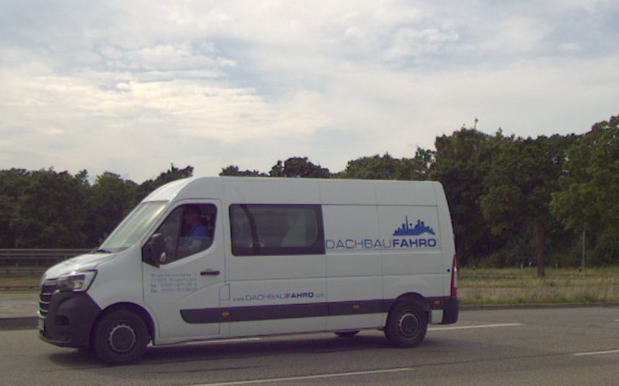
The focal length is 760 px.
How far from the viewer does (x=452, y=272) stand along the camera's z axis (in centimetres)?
1186

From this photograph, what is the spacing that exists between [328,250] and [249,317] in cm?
149

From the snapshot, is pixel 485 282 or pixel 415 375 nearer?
pixel 415 375

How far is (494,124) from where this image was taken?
70.3 m

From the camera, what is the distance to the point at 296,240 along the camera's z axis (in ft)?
35.0

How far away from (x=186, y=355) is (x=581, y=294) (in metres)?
15.6

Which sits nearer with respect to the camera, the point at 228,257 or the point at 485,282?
the point at 228,257

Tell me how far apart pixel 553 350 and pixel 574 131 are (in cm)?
5281

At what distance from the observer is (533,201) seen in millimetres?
59910

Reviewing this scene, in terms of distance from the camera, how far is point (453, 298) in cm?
1208

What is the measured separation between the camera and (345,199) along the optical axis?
11.1 meters

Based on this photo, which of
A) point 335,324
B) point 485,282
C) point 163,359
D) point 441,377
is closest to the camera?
point 441,377

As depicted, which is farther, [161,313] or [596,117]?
[596,117]

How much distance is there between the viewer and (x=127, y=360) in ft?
30.1

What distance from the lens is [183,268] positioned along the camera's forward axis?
9.80 meters

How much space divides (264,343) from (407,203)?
2.97 meters

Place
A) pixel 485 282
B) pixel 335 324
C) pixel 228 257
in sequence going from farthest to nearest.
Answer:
pixel 485 282 > pixel 335 324 > pixel 228 257

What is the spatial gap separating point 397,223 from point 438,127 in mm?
60033

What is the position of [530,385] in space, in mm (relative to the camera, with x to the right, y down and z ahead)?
(2199, 1859, 7743)

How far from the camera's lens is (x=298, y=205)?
1067 cm

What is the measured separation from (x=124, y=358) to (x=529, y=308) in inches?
452

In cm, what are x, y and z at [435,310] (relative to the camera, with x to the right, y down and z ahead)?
(190, 172, 1169)

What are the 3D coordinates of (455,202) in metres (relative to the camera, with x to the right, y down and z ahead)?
(2.27, 0.15, 12.10)
